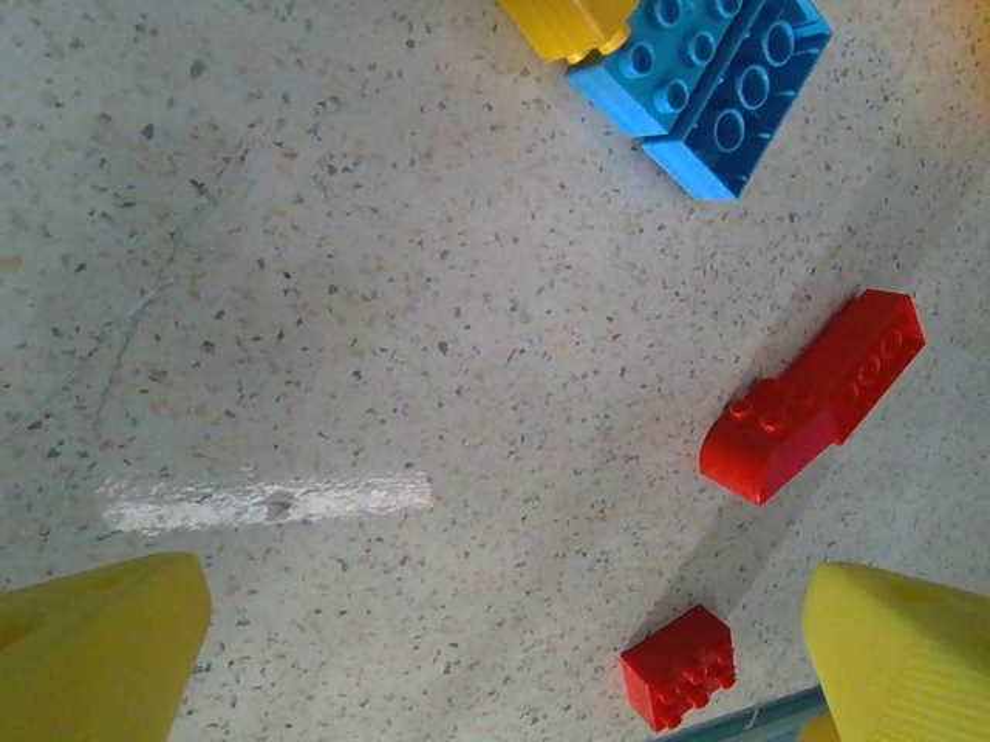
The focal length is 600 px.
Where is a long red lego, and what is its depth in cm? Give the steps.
Pixel: (771, 432)
Edge pixels: (790, 366), (848, 434)
Size in the image = sqrt((848 - 790)^2 + (434 - 366)^2) = 89 px
Actual size: about 3.8 cm
Distance = focal length * actual size / size in the image = 600 * 3.8 / 89 = 25.6 cm
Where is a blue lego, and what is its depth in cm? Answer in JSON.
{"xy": [720, 138], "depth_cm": 18.9}
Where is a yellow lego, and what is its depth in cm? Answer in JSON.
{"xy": [562, 30], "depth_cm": 16.0}
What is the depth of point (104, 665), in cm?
7.1
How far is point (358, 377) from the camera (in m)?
0.180
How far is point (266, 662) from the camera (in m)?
0.192
